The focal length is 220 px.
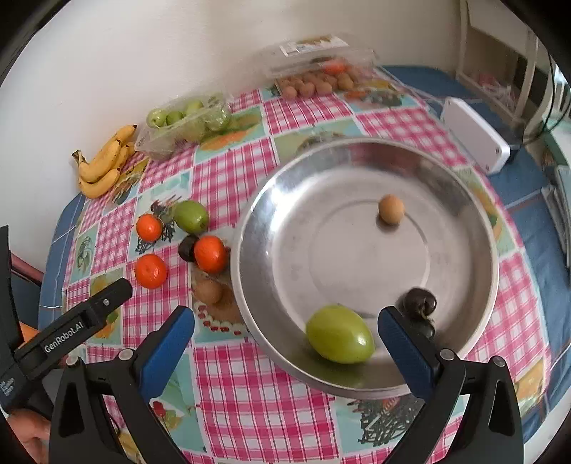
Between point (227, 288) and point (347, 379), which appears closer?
point (347, 379)

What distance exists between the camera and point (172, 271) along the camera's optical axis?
0.235m

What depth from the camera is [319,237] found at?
0.206m

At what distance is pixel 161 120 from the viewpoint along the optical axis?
0.330 meters

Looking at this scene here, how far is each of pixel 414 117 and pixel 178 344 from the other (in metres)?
0.368

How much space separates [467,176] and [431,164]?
0.075 metres

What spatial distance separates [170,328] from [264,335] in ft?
0.270

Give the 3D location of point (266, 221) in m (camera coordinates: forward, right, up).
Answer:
(0.209, -0.017, 0.023)

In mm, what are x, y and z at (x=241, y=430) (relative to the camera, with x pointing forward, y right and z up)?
(145, -39, -169)

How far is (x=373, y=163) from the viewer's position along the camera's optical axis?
21.0 centimetres

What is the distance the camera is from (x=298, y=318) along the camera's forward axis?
0.179 m

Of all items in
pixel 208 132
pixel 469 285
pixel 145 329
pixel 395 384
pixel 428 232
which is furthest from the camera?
pixel 208 132

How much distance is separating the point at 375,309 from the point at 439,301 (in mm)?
61

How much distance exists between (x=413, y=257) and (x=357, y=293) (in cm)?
6.3

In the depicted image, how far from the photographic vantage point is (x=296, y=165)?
0.211m

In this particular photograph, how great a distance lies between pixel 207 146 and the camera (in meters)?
0.311

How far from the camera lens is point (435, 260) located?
0.550ft

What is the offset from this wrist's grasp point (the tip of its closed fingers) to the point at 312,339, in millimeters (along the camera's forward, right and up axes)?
(20, 19, -32)

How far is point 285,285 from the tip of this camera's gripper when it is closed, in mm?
65

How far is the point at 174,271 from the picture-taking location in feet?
0.769

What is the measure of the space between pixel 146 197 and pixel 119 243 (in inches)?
3.54

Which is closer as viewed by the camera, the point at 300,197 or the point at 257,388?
the point at 257,388

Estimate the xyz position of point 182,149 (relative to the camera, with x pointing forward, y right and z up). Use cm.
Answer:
(33.1, -18.0, 17.1)

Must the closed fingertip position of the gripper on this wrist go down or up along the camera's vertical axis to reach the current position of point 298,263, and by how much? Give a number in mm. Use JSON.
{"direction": "up", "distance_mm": 20}

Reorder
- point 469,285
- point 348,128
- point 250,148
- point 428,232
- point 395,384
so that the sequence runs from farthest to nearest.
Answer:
point 250,148 → point 348,128 → point 428,232 → point 469,285 → point 395,384

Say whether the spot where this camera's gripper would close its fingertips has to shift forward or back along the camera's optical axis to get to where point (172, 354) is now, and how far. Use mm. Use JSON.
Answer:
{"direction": "back", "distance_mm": 52}

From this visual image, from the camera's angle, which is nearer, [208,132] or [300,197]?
[300,197]
